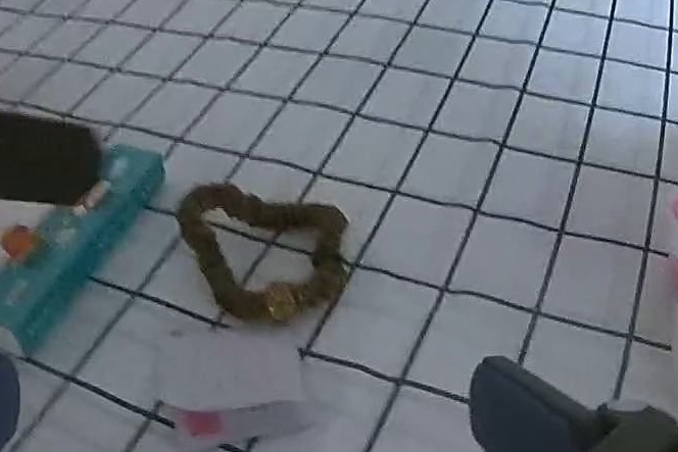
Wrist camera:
[request] Pushing the paper slip from its left side in the image, would it travel toward the middle or the edge of the photo?
[reply] The middle.
[request] To centre the paper slip in the photo, should the camera be panned right or left?
[reply] Left.
